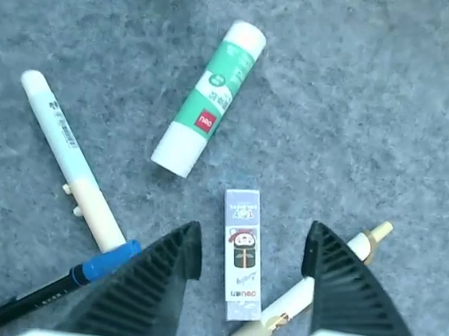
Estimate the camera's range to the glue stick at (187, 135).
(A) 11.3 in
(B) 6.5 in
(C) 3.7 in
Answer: (B)
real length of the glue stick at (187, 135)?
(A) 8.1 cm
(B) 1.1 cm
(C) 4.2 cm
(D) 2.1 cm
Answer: (A)
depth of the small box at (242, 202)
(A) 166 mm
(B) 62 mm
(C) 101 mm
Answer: (A)
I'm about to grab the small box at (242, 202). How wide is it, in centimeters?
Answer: 1.6 cm
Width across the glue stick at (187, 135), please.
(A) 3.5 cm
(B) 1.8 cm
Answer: (B)
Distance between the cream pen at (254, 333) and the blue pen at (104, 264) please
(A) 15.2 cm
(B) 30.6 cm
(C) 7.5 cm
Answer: (C)
